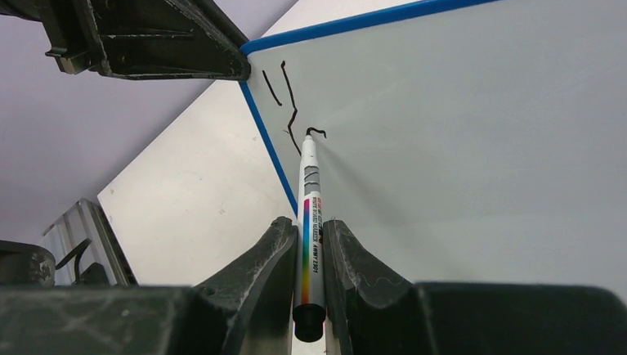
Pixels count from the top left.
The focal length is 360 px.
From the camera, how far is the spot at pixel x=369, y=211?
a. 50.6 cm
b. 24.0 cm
b
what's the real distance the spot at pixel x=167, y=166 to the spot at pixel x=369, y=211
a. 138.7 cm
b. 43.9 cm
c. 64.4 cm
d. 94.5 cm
b
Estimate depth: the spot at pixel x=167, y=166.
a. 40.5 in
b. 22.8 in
b
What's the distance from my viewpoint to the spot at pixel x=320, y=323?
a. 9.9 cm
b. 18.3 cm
a
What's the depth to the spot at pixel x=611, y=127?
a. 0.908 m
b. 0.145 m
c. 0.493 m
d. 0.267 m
b
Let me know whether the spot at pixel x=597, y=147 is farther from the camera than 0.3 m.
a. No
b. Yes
a
